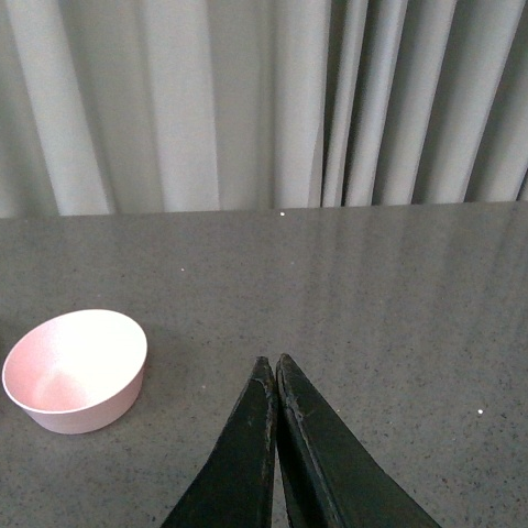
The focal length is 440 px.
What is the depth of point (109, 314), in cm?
41.9
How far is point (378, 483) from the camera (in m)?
0.063
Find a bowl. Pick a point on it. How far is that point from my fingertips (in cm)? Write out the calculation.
Where the fingertips would meet: at (273, 367), depth ≈ 10.0 cm
Bowl: at (74, 373), depth ≈ 40.8 cm
Forward = object depth − fingertip depth = 40.8 − 10.0 = 30.8 cm
Right of the fingertips ≈ -16.2 cm
Down from the fingertips ≈ 7.5 cm
Distance = √(forward² + right² + down²) = √(30.8² + (-16.2)² + 7.5²) = 35.6 cm
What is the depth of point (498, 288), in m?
0.529
